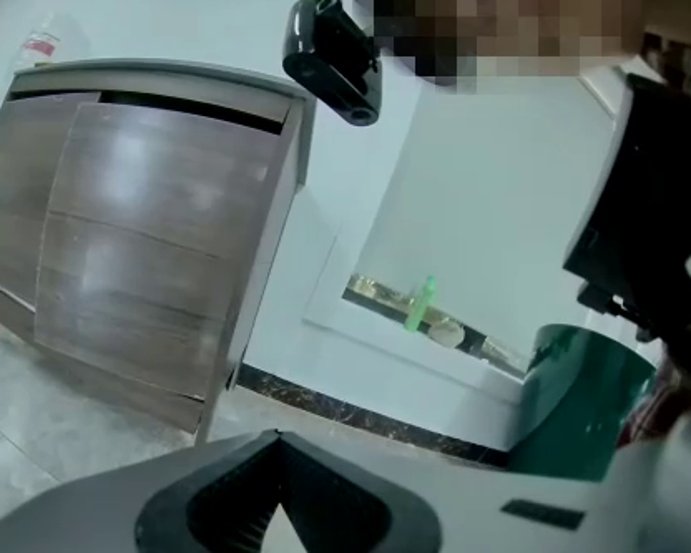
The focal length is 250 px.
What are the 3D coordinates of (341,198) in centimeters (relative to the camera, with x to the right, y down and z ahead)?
(-0.8, -26.0, 84.0)

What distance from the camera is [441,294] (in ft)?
3.792

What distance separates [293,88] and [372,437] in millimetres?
1095

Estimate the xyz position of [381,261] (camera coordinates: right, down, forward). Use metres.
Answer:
(0.151, -0.064, 1.090)

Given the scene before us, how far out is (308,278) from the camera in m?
0.851

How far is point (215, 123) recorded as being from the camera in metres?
0.312

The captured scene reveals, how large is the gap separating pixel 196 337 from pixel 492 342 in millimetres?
1339

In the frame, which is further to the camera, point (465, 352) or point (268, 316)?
point (465, 352)

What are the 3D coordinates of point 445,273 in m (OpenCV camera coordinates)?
(0.451, -0.020, 1.147)

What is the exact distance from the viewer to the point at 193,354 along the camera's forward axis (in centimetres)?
35.2

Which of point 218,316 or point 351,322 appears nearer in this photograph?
point 218,316

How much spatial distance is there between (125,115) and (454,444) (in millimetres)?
1550

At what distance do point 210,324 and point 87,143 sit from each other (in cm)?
37.5

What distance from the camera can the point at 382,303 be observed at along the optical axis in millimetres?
1080

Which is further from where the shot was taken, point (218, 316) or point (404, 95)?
point (404, 95)

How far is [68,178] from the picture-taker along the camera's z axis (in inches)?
9.66

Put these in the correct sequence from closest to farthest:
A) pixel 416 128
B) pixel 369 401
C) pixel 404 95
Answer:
pixel 404 95 < pixel 369 401 < pixel 416 128

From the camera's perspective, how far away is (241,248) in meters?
0.351

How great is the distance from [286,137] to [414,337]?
0.821m

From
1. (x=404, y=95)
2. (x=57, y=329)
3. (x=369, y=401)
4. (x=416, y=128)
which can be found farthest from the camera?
(x=416, y=128)

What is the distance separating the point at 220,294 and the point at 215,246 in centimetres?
7.6

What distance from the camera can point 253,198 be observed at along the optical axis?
34.5cm

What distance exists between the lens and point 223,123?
31.6 cm
